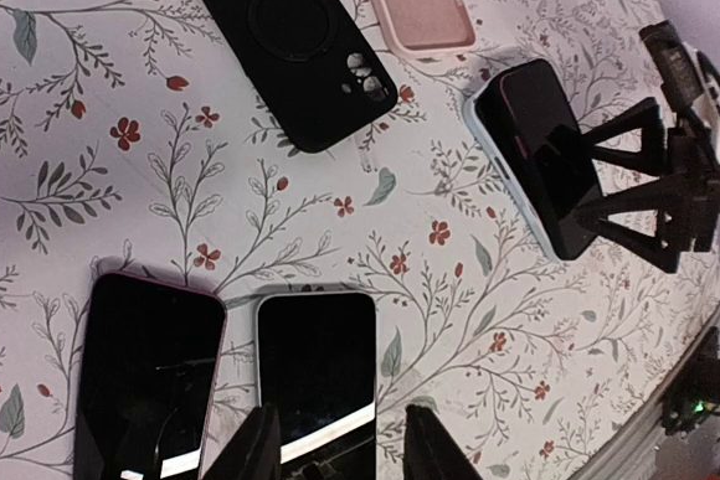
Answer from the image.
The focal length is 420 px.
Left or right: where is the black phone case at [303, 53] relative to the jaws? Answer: left
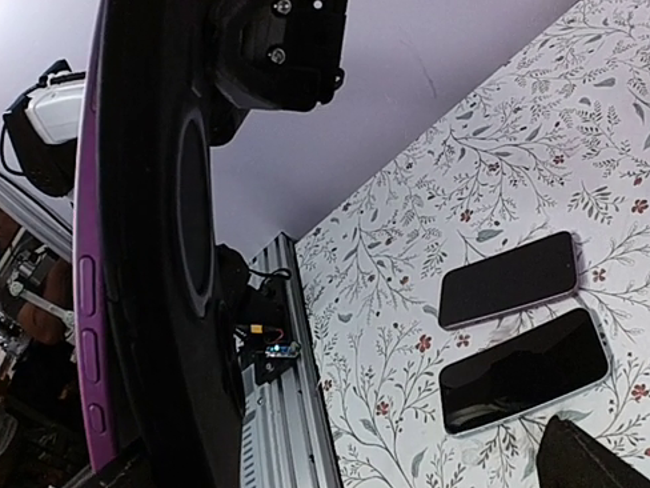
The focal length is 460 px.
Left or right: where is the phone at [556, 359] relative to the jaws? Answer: right
